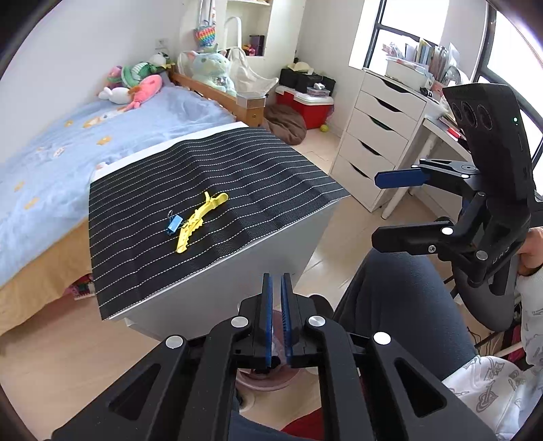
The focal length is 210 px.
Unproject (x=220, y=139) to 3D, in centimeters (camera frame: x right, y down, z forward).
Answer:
(-11.8, -19.9, 41.9)

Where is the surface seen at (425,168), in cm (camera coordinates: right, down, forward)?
(15.0, -6.1, 16.1)

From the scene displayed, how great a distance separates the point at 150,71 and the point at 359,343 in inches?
59.01

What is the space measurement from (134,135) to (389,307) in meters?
0.837

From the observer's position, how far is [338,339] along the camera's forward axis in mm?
66

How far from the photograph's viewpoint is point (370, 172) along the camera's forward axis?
0.968m

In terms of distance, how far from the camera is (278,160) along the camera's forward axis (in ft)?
1.262

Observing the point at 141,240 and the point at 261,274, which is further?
the point at 261,274

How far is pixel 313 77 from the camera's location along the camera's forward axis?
1.272 metres

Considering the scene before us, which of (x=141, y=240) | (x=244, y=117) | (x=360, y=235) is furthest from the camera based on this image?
(x=360, y=235)

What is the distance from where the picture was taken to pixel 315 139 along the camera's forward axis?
1501 mm

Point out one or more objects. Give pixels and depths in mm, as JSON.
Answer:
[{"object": "yellow hair clip", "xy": [200, 220], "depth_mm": 271}, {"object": "black striped mat", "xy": [244, 176], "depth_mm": 345}, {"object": "blue binder clip", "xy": [174, 223], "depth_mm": 253}]

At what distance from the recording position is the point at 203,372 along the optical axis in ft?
0.168

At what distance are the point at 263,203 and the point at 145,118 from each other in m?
0.747

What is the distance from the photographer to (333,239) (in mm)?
919

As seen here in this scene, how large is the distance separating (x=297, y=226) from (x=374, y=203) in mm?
886

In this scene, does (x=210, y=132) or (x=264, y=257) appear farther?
(x=210, y=132)

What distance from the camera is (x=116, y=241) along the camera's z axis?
233 mm
